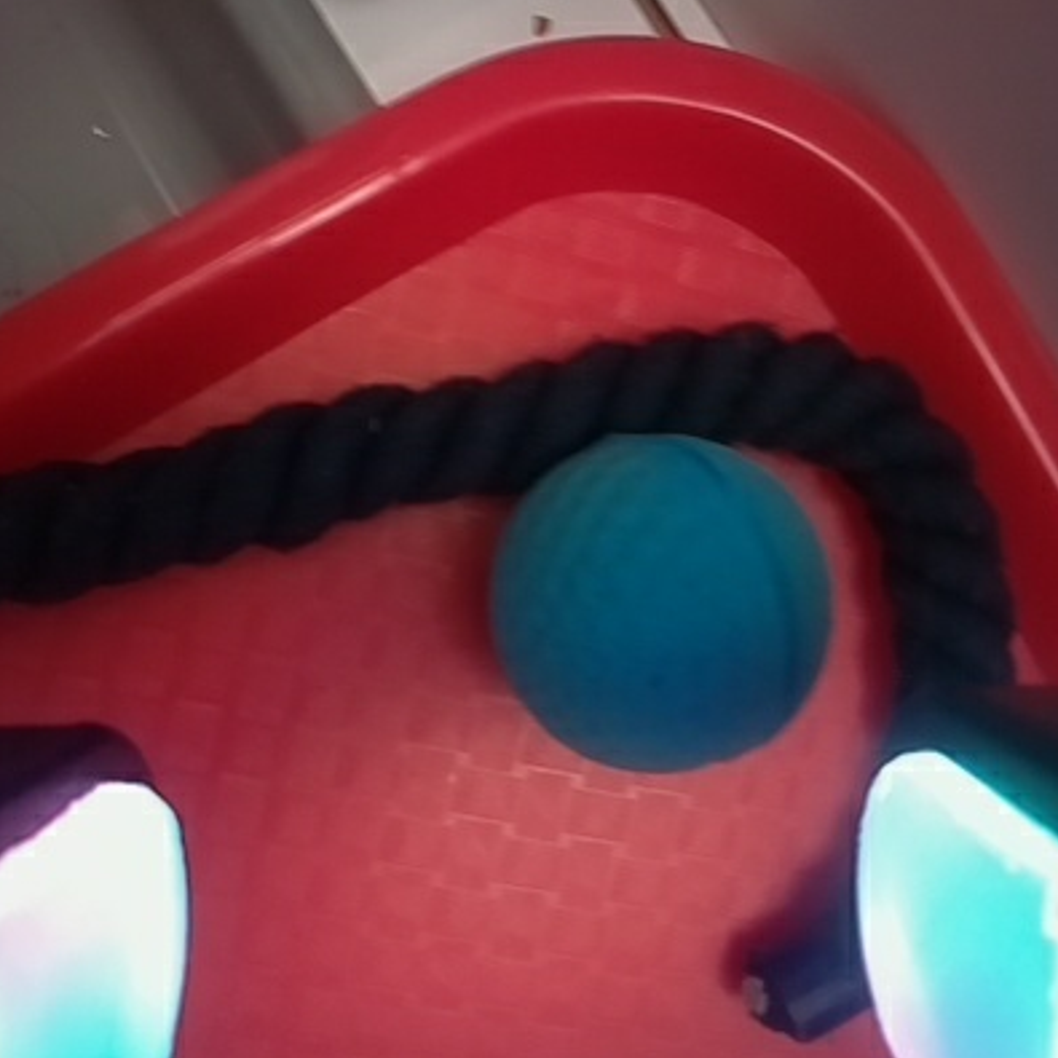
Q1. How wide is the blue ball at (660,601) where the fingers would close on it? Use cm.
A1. 4.0 cm.

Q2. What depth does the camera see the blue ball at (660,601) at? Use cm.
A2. 10.0 cm.

